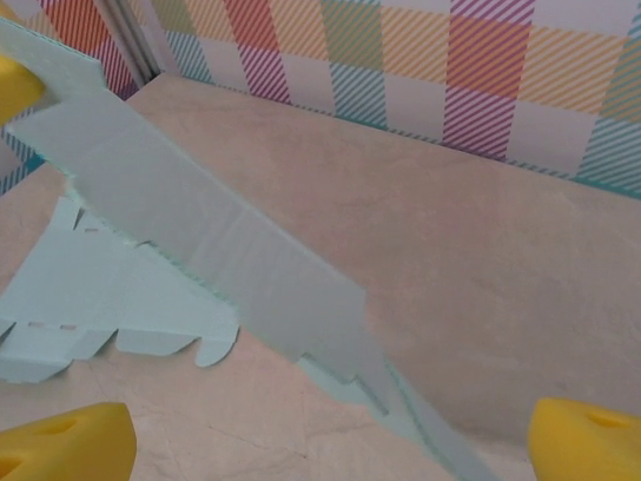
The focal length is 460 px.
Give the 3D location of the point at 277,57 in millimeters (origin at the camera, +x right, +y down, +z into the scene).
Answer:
(-65, -278, 707)

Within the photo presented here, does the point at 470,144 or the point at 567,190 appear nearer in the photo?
the point at 567,190

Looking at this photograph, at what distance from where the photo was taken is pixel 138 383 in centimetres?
47.1

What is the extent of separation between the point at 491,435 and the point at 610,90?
36.7 cm

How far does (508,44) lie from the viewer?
0.502 m

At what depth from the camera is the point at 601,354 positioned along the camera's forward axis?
416mm

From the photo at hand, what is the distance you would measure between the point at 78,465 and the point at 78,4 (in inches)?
35.39

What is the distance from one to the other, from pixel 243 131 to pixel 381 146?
0.220 m

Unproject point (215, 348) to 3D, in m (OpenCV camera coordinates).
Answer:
(-0.110, 0.113, 0.482)

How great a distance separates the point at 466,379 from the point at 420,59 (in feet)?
1.256

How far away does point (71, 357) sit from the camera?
0.500 meters

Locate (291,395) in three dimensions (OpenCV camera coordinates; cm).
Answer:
(-2.7, 14.8, 43.8)

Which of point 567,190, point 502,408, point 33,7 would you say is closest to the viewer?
point 502,408

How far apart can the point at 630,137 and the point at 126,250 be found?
60.6 centimetres

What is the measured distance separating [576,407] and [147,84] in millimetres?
917

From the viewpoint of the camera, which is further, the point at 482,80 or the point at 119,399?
the point at 482,80

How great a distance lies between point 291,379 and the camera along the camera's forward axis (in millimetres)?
449

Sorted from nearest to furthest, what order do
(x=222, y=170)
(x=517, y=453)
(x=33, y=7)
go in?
(x=517, y=453) < (x=222, y=170) < (x=33, y=7)

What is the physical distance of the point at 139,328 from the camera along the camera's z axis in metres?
0.515

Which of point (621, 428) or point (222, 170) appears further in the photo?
point (222, 170)

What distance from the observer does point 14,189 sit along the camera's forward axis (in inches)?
28.26

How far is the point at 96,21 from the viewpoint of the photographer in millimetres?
809

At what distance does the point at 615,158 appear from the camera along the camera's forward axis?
522 millimetres
